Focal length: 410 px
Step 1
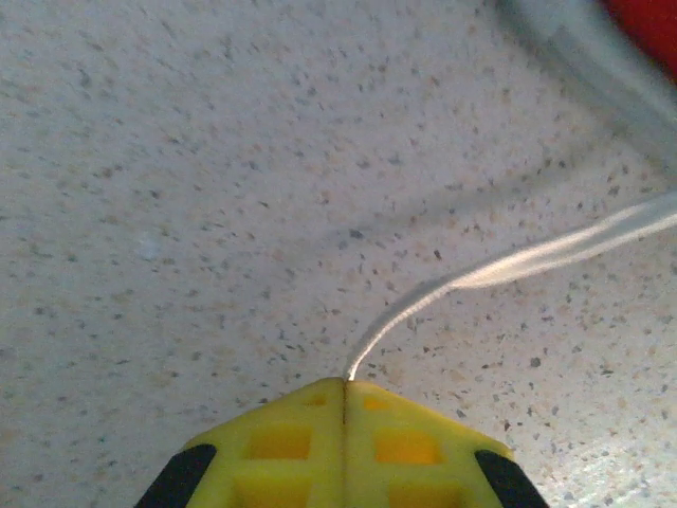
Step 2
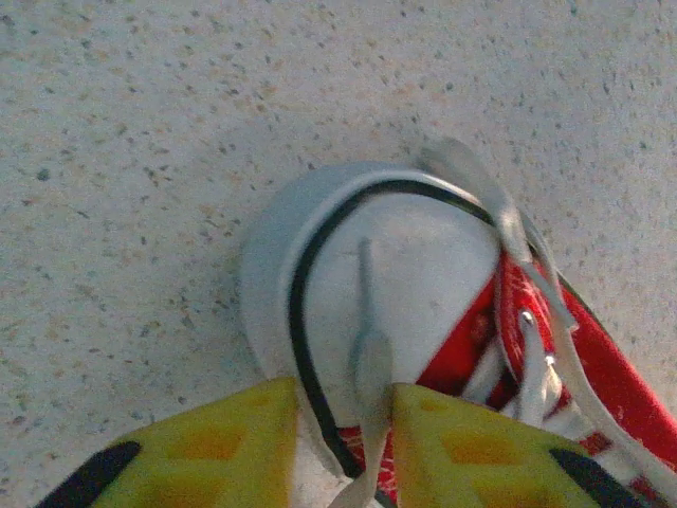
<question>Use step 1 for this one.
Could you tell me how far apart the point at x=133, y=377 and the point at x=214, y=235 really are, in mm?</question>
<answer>53 millimetres</answer>
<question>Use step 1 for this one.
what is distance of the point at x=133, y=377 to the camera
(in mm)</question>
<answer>133 millimetres</answer>
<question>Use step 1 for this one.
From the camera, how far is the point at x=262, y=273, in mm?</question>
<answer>142 millimetres</answer>
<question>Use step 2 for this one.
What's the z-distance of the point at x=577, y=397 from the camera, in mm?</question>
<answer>106 millimetres</answer>
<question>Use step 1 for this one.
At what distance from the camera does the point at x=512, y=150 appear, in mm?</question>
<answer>154 millimetres</answer>
